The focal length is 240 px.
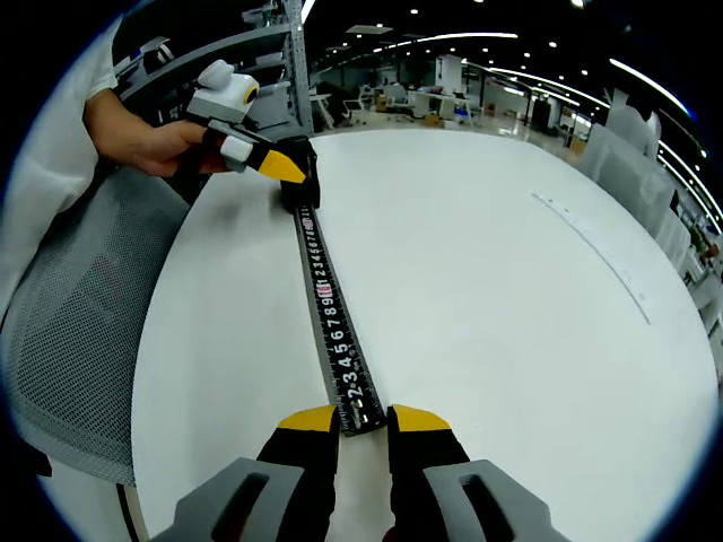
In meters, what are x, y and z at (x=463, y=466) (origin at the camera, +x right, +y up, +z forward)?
(0.030, -0.054, 0.052)

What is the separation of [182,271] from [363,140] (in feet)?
1.665

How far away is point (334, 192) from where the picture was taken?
1.031 ft

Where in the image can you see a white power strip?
(598, 247)

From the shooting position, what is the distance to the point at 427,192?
294mm

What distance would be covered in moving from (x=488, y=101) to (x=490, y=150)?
5.608 m

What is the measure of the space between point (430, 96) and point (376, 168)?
4794 millimetres

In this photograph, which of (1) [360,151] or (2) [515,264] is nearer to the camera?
(2) [515,264]

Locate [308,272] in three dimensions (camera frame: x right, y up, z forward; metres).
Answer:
(-0.045, 0.011, 0.189)

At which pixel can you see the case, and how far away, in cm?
(302, 194), 26.5 cm

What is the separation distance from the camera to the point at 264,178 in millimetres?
379

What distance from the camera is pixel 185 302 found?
0.179 m

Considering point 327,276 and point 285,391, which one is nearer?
point 285,391

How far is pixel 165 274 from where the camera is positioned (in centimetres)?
21.8

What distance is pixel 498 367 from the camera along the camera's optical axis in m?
0.135

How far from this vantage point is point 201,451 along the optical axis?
10.1 cm

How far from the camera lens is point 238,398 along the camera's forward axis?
128 millimetres

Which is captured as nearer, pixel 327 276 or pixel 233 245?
pixel 327 276
